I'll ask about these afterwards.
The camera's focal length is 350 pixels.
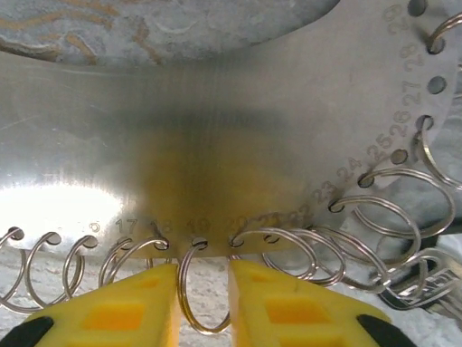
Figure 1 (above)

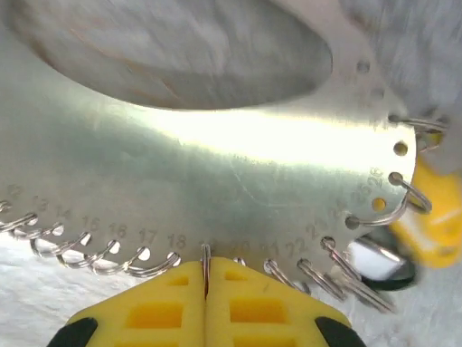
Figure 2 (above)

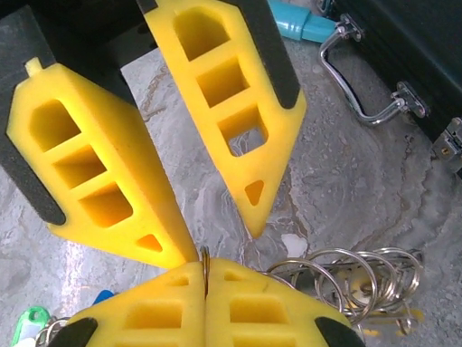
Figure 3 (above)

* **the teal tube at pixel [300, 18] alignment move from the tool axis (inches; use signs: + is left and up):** (-4, 1)
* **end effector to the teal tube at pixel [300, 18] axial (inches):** 12
